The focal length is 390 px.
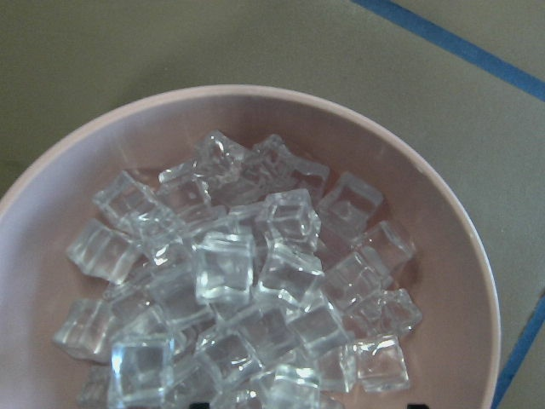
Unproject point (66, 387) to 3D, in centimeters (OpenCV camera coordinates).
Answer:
(-9.9, 8.8, 18.8)

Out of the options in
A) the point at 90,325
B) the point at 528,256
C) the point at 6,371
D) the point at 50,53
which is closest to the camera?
the point at 6,371

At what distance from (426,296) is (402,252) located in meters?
0.024

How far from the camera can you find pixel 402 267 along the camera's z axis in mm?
190

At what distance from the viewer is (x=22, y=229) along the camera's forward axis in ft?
0.491

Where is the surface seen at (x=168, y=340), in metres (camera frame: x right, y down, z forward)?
(-0.047, 0.061, 0.175)

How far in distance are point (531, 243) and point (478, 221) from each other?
0.126ft

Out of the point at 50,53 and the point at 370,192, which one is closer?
the point at 370,192

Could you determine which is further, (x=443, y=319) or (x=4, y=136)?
(x=4, y=136)

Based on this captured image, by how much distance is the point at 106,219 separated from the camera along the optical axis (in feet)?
0.603

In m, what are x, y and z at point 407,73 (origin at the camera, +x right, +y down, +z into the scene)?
(0.078, -0.076, 0.231)

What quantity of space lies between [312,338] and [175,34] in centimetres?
17.9

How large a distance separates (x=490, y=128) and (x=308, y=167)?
0.128m

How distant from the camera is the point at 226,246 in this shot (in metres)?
0.176

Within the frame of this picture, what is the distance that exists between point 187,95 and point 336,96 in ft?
0.393

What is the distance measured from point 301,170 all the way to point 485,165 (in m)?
0.127

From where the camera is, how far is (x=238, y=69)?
22.5cm

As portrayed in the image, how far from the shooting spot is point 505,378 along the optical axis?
0.841 feet

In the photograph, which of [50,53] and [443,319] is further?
[50,53]

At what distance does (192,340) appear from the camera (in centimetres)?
18.0

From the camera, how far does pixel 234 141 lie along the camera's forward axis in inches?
7.20

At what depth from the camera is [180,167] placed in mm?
188

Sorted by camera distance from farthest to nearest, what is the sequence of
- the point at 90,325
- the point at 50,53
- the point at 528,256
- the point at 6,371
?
1. the point at 528,256
2. the point at 50,53
3. the point at 90,325
4. the point at 6,371
